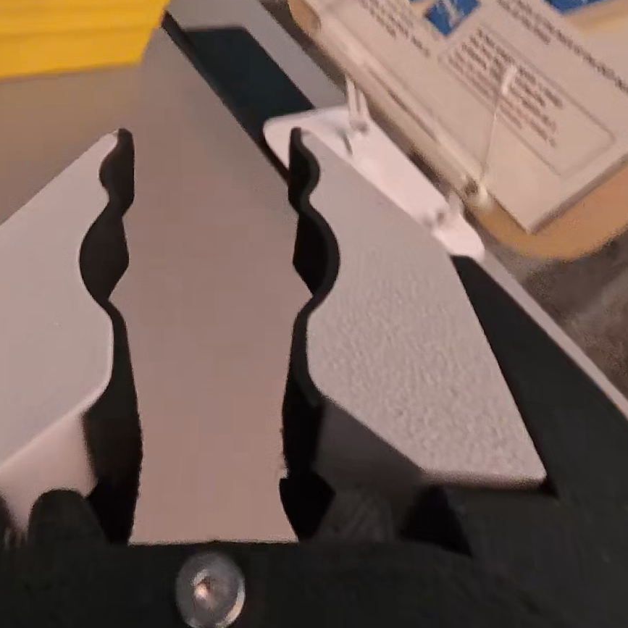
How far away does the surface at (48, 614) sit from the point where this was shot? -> Its depth is about 5.2 centimeters.
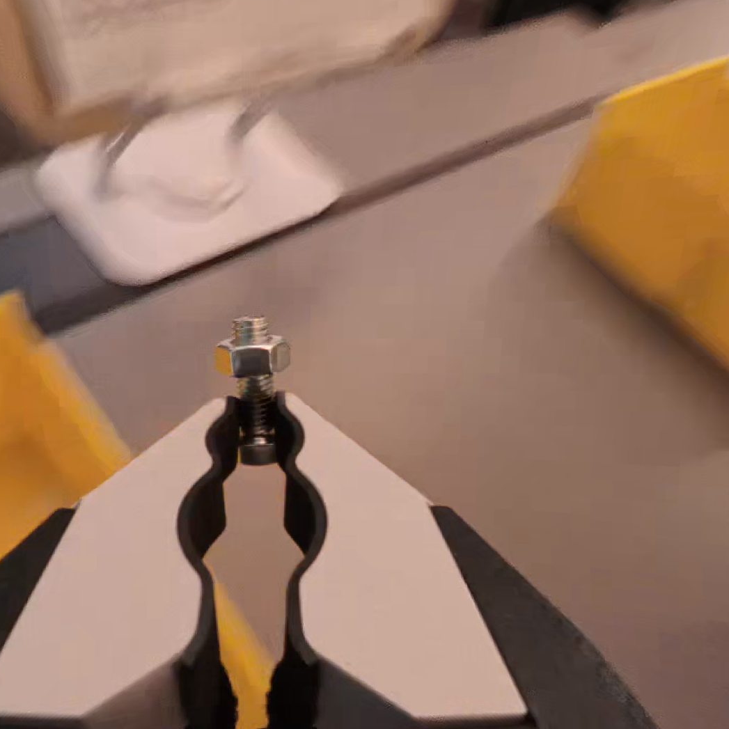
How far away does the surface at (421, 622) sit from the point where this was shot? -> Its depth is about 7.3 centimeters.
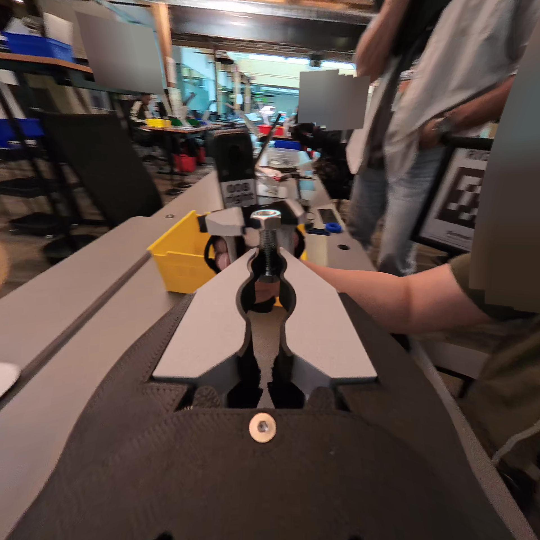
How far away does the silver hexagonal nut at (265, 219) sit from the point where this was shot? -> Its depth is about 12.0 centimeters.
